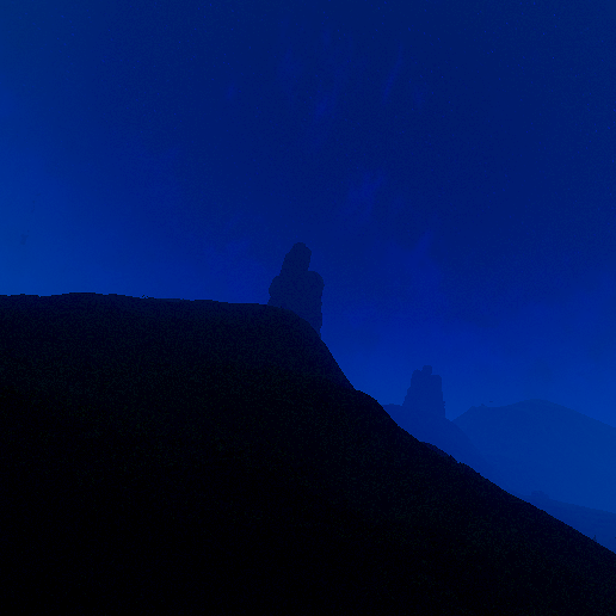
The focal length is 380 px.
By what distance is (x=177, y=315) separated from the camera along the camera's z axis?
41259mm

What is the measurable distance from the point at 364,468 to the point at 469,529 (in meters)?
6.83

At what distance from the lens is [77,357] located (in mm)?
25181

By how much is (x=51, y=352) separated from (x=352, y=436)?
19848mm

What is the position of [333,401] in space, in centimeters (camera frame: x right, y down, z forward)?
(185, 665, 2654)

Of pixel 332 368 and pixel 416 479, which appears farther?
pixel 332 368

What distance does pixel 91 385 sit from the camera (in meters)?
20.8

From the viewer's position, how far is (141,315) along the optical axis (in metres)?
37.2

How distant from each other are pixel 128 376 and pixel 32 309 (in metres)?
15.5

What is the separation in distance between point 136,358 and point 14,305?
14.4 m

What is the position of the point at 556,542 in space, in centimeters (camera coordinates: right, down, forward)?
(1562, 1473, 2247)

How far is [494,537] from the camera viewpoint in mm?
20182

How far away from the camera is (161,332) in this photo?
3320 cm

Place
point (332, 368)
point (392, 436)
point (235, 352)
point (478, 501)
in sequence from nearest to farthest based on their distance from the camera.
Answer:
1. point (478, 501)
2. point (392, 436)
3. point (235, 352)
4. point (332, 368)

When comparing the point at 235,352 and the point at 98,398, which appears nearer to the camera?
the point at 98,398

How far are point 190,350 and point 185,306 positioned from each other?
15.2 meters

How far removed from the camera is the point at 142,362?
26114mm

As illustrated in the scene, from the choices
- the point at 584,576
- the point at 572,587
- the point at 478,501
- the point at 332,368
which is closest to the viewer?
the point at 572,587

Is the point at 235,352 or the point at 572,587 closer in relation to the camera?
the point at 572,587

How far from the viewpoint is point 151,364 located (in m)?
25.8

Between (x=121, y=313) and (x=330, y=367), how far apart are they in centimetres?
2148

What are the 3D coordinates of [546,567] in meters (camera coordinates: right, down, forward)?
(12.28, 13.40, 18.44)

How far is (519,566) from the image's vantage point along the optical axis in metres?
17.7
